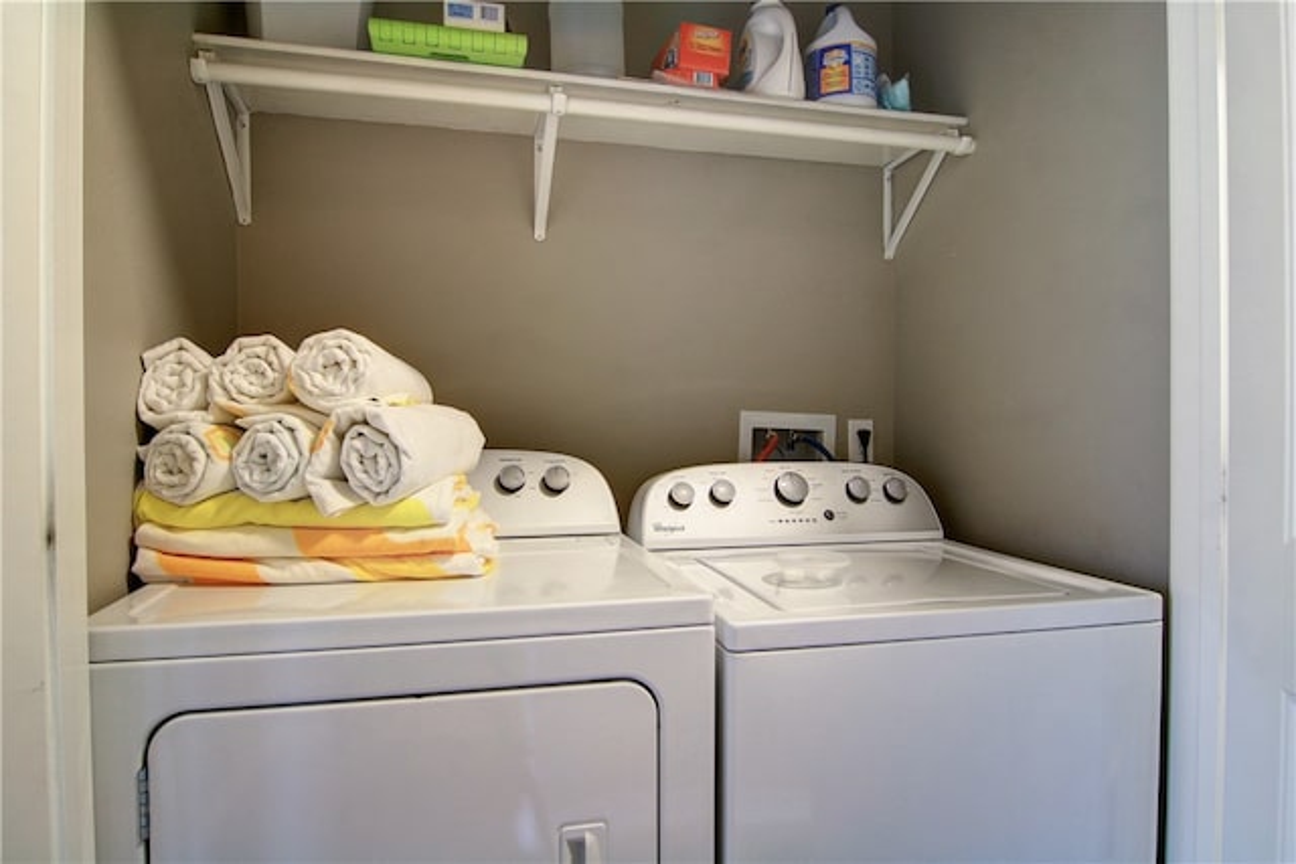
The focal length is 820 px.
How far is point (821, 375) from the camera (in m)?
1.882
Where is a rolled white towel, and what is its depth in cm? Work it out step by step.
Location: (389, 454)
Endpoints: (306, 476), (480, 429)
Apparent span = √((480 - 306)² + (476 - 429)²) = 180 px
Real span ≈ 22.9 cm
Depth = focal length · real span / apparent span = 820 · 22.9 / 180 = 104.3 cm
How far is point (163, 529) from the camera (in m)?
1.047
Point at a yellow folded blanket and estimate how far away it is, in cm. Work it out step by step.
Location: (322, 539)
Endpoints: (136, 543), (493, 539)
Apparent span = √((493 - 136)² + (543 - 539)²) = 357 px
Real span ≈ 46.1 cm
Depth = focal length · real span / apparent span = 820 · 46.1 / 357 = 105.9 cm
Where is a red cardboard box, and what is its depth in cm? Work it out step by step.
Location: (695, 57)
Endpoints: (653, 67), (732, 47)
Apparent span = √((732 - 653)² + (67 - 47)²) = 81 px
Real span ≈ 15.1 cm
Depth = focal length · real span / apparent span = 820 · 15.1 / 81 = 152.9 cm
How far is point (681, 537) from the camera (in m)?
1.474
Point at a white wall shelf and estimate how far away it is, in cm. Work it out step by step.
Location: (555, 114)
Endpoints: (191, 71), (968, 150)
Apparent span = √((968 - 191)² + (150 - 71)²) = 781 px
Real span ≈ 142.8 cm
Depth = focal length · real span / apparent span = 820 · 142.8 / 781 = 149.9 cm
